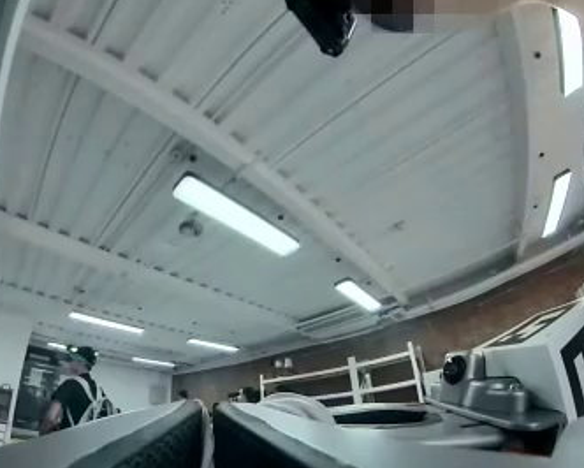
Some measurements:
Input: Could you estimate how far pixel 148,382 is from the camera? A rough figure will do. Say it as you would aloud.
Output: Three hundred ninety-five centimetres.
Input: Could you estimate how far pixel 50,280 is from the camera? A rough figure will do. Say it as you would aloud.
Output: Two hundred sixty-eight centimetres.
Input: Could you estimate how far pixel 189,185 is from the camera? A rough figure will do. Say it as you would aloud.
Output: One hundred sixty centimetres.
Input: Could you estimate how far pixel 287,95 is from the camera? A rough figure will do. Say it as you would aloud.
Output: One hundred sixty-six centimetres.
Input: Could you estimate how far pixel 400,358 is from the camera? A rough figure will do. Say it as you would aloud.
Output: Three hundred ninety-seven centimetres.
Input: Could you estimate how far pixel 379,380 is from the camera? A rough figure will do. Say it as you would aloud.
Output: Four hundred seven centimetres.
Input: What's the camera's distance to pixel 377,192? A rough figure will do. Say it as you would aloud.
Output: Two hundred fifty centimetres.
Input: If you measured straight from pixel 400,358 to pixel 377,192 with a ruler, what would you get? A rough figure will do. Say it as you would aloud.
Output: Two hundred eighty-three centimetres.
